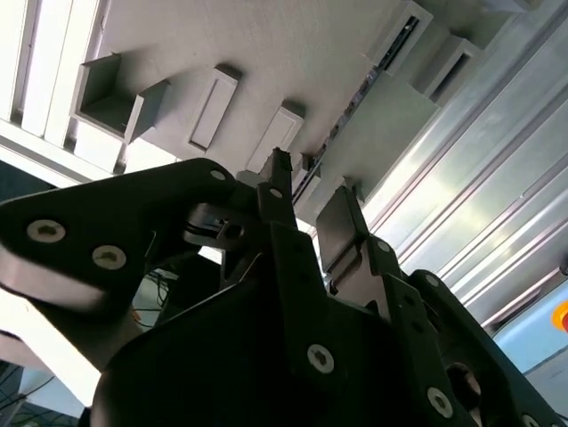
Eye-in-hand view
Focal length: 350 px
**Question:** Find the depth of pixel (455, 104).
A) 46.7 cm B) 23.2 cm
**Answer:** B)

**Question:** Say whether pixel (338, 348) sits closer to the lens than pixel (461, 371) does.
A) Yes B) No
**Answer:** A)

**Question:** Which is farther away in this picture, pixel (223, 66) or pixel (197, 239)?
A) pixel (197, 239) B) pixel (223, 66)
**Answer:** B)

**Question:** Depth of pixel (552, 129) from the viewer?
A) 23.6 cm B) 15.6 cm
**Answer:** A)

